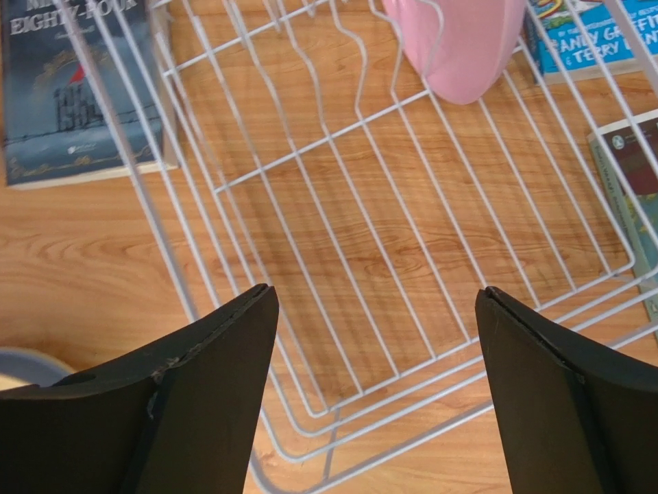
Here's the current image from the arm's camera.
On the image's horizontal axis, does the blue book at column 62, row 151 fall left or right of the pink plate at column 470, row 64?
Left
In image coordinates, must the pink plate at column 470, row 64 move up or down to reach the blue book at column 62, row 151?
Down
Are my jaws positioned on the left of the dish rack at column 354, row 193? True or false?
False
Toward the pink plate at column 470, row 64 in the image: is the dish rack at column 354, row 193 moved up or down?
Up
